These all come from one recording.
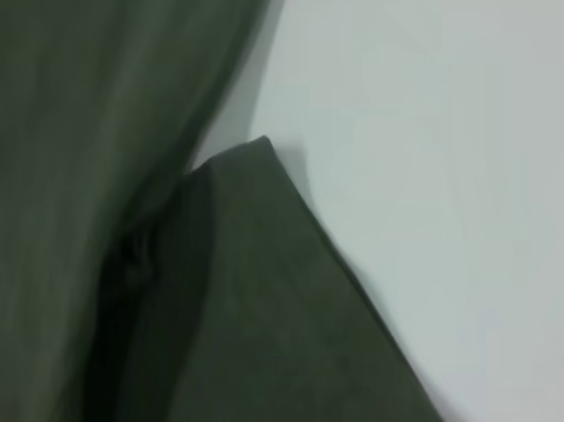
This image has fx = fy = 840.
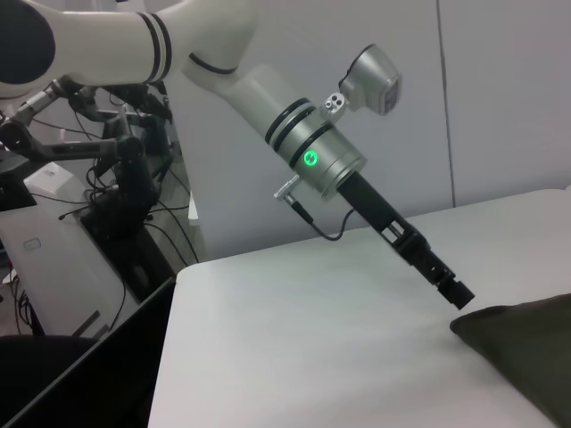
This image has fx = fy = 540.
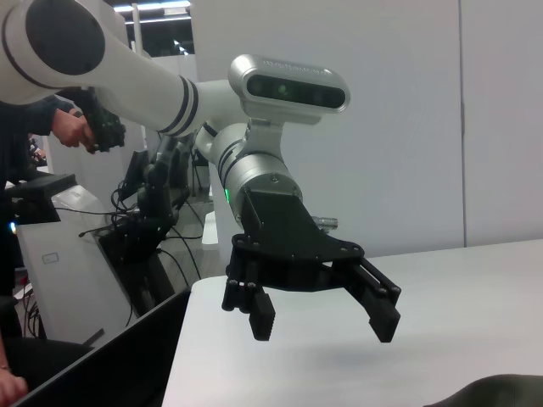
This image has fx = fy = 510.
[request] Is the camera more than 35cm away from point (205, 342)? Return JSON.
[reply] {"result": true}
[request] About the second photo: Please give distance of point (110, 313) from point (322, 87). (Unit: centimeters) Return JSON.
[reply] {"result_cm": 141}
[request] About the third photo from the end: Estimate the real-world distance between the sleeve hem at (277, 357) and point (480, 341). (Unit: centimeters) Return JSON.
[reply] {"result_cm": 5}
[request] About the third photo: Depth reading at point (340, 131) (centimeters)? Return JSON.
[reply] {"result_cm": 78}
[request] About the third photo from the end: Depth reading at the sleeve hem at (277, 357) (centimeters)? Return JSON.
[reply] {"result_cm": 23}
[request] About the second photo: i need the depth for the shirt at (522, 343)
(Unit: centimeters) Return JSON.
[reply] {"result_cm": 48}
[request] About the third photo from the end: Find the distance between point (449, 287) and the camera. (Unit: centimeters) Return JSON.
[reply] {"result_cm": 23}
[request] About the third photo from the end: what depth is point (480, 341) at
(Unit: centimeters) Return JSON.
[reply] {"result_cm": 22}
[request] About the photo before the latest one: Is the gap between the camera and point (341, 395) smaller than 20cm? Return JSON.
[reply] {"result": false}
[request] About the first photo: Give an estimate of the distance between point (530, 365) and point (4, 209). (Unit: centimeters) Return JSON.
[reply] {"result_cm": 17}
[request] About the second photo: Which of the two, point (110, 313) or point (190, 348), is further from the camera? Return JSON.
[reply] {"result": "point (110, 313)"}
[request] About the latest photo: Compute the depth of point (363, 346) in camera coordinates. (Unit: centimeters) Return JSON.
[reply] {"result_cm": 53}
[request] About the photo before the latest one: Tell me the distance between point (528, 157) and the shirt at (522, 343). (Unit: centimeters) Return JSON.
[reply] {"result_cm": 44}
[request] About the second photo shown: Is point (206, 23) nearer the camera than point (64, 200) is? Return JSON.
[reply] {"result": true}
